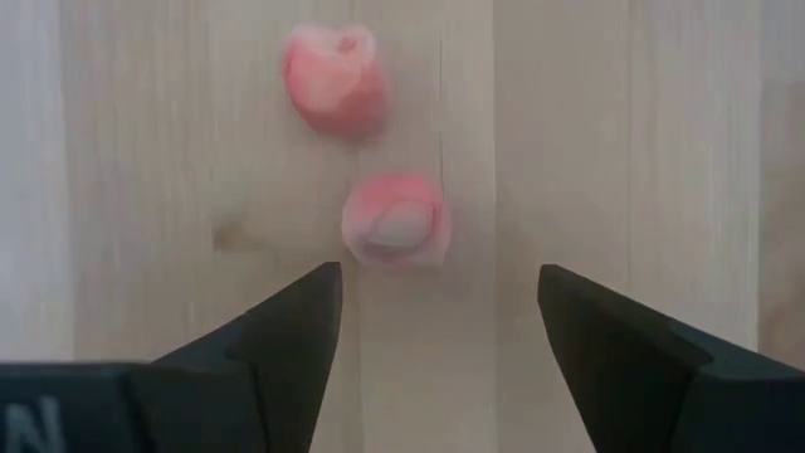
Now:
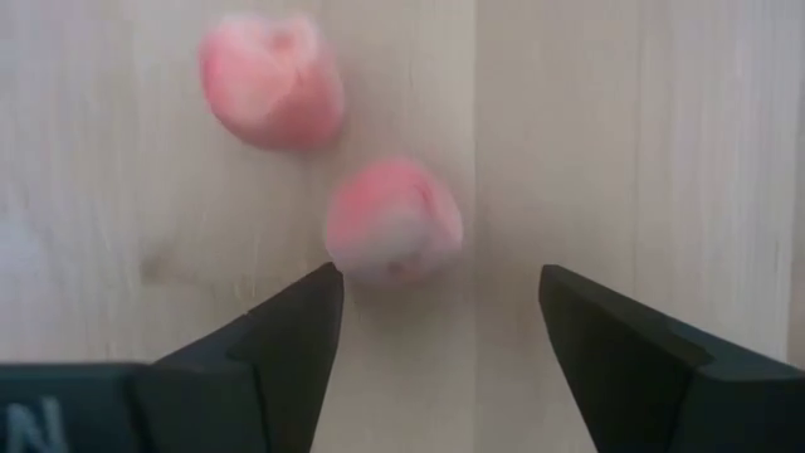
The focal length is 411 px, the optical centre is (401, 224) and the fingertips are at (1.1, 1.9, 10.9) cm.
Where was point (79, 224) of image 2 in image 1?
[163, 198]
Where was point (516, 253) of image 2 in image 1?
[526, 244]
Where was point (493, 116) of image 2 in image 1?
[508, 116]
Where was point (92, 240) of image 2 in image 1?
[173, 213]
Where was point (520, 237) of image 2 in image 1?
[529, 229]
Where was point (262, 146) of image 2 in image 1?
[326, 131]
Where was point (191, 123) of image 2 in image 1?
[260, 113]
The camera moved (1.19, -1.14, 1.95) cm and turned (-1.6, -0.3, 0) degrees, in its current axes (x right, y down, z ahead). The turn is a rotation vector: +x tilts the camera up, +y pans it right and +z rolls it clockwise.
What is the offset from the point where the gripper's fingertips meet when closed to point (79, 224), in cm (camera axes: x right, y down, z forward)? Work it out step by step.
Match in image 1: (163, 198)
Lens distortion: small
Corrected for the turn = (163, 198) rotated by (1.6, 0.3, 0) degrees = (165, 187)
Parallax in x = 165 - 79 = 86 px
Pixels from centre = 165 - 401 = -236 px
Depth = (focal length × move right - pixels from centre × move ahead) / parallax = (411 × 1.19 - (-236) × 1.95) / 86 = (489.09 - (-460.2)) / 86 = 949.29 / 86 = 11.0 cm
Right of the camera = (x - centre x) × depth / focal length = (79 - 401) × 11.0 / 411 = -8.6 cm
Down from the camera = (y - centre y) × depth / focal length = (224 - 224) × 11.0 / 411 = 0.0 cm
Offset = (right, down, depth) - fingertips = (-8.6, 0.0, 11.0) - (1.1, 1.9, 10.9) = (-9.7, -1.9, 0.1) cm
Between the fingers? no
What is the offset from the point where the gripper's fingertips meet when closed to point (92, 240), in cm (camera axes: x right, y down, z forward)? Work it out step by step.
Match in image 1: (173, 213)
Lens distortion: small
Corrected for the turn = (173, 213) rotated by (1.6, 0.3, 0) degrees = (176, 202)
Parallax in x = 176 - 92 = 84 px
Pixels from centre = 176 - 401 = -225 px
Depth = (focal length × move right - pixels from centre × move ahead) / parallax = (411 × 1.19 - (-225) × 1.95) / 84 = (489.09 - (-438.75)) / 84 = 927.84 / 84 = 11.0 cm
Right of the camera = (x - centre x) × depth / focal length = (92 - 401) × 11.0 / 411 = -8.3 cm
Down from the camera = (y - centre y) × depth / focal length = (240 - 224) × 11.0 / 411 = 0.4 cm
Offset = (right, down, depth) - fingertips = (-8.3, 0.4, 11.0) - (1.1, 1.9, 10.9) = (-9.4, -1.5, 0.1) cm
Between the fingers? no
